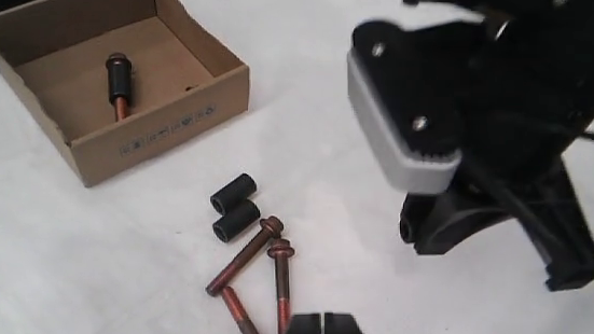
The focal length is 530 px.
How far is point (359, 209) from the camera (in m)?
0.432
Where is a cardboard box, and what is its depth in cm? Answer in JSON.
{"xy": [159, 115], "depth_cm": 39.4}
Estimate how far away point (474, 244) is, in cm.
42.9
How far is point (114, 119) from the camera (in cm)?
44.0
